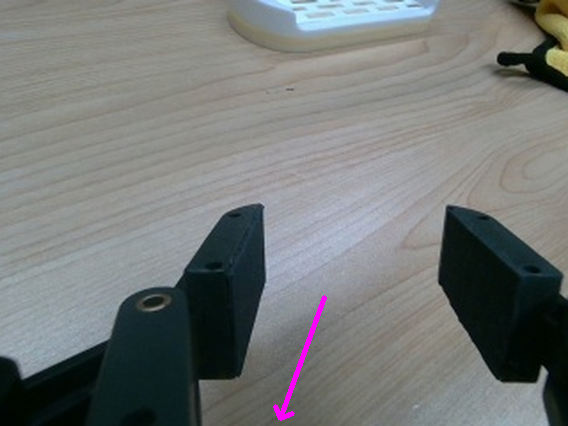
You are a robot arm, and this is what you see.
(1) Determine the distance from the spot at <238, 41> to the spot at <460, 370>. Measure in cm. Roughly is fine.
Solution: 21 cm
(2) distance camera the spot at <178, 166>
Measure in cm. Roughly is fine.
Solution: 16 cm
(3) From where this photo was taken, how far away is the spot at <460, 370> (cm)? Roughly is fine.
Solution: 13 cm
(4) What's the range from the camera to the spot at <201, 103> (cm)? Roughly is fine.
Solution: 19 cm
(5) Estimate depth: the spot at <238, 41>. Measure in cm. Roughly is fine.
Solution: 23 cm
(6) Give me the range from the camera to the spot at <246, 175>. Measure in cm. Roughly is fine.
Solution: 17 cm
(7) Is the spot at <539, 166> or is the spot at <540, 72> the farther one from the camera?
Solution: the spot at <540, 72>
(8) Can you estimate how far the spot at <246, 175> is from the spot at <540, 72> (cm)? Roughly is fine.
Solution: 25 cm
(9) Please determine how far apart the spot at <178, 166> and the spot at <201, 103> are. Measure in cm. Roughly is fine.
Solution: 4 cm
